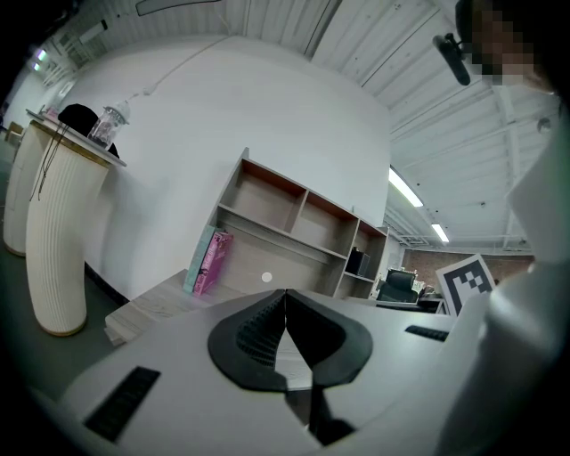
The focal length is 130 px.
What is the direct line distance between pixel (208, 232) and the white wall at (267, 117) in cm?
73.3
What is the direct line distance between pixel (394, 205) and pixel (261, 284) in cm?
388.7
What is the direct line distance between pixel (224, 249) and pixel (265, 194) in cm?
32.0
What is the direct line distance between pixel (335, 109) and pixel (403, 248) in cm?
649.3
